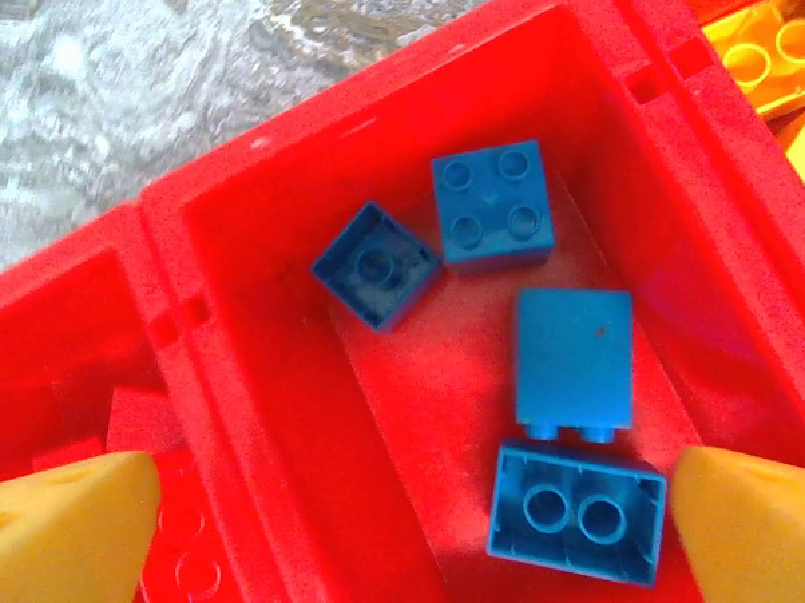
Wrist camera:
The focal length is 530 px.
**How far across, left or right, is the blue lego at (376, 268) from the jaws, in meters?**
left by 0.012 m

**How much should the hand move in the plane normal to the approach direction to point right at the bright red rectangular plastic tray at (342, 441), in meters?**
left by 0.020 m and down by 0.036 m

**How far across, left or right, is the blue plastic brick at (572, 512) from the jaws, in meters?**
right by 0.049 m

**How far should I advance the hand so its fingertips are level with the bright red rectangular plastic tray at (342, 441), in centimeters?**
approx. 4.9 cm

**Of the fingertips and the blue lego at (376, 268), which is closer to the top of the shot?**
the blue lego at (376, 268)

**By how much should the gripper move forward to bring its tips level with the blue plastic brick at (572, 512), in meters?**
approx. 0.043 m

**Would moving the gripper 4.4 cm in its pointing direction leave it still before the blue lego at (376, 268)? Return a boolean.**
true

